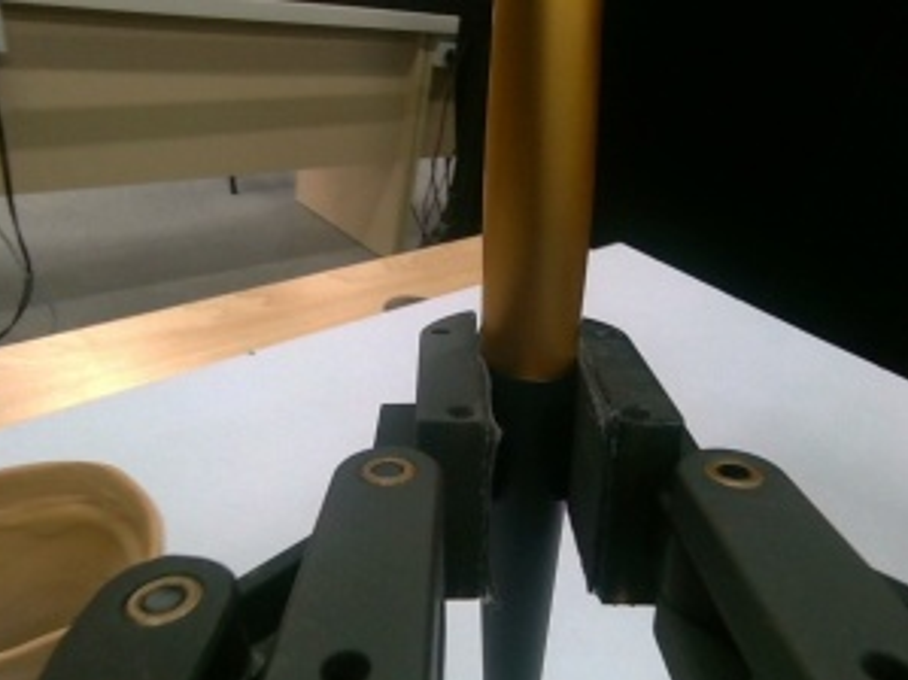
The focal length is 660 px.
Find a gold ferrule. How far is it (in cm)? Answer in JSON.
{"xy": [545, 71], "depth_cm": 8.0}
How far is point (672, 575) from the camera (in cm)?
7.5
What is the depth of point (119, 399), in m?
0.338
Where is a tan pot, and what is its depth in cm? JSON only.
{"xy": [19, 535], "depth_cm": 19.8}
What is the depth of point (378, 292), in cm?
52.3
